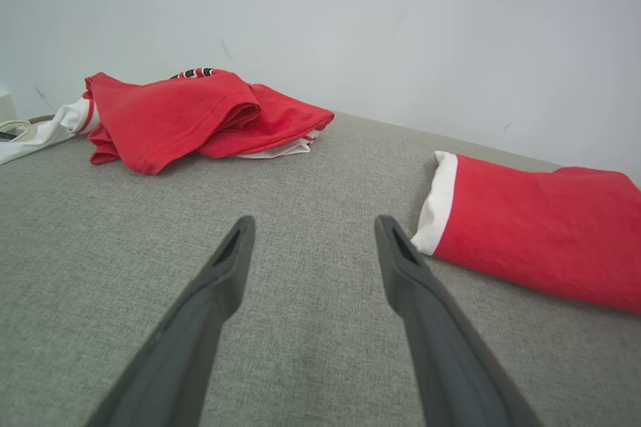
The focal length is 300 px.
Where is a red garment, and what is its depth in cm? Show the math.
Location: (213, 115)
Endpoints: (100, 125), (331, 113)
Size in pixels = √((331 − 100)² + (125 − 113)²) = 231 px
Physical size ≈ 19.6 cm
Depth = focal length × physical size ÷ size in pixels = 300 × 19.6 ÷ 231 = 25.5 cm
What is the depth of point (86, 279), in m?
0.167
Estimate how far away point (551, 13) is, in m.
0.461
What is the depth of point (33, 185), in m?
0.219
